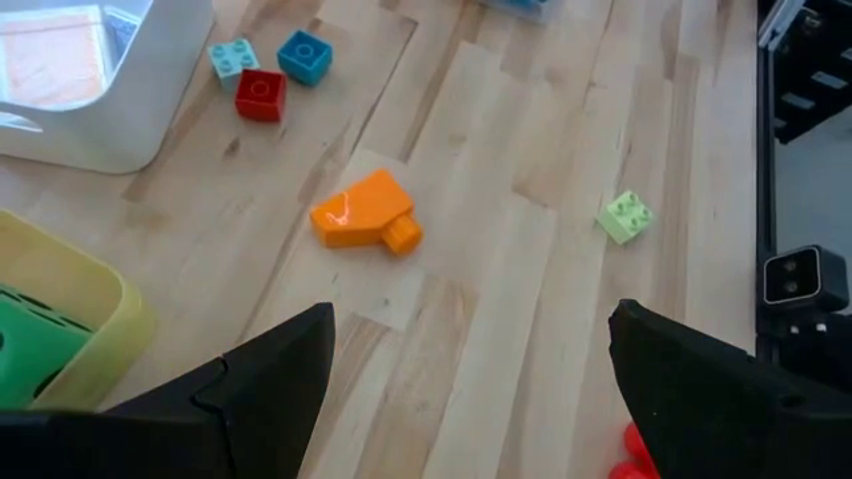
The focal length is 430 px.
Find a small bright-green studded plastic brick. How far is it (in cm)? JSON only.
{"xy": [626, 217], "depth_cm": 34.8}
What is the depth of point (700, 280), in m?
0.36
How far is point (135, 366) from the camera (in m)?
0.26
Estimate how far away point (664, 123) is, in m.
0.42
